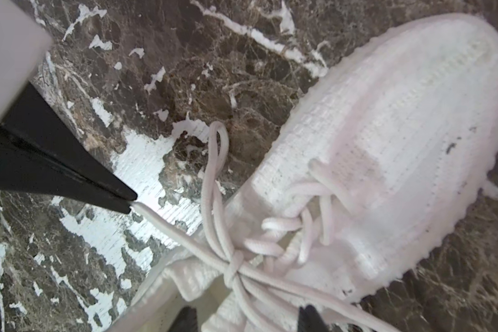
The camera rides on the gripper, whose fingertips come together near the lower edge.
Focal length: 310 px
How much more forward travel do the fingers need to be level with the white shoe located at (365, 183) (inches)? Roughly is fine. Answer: 2 in or so.
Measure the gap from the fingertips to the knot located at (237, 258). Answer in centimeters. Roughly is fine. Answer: The fingertips are 4 cm from the knot located at (237, 258).
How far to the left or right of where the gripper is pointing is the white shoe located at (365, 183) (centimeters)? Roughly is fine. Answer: About 6 cm to the right.
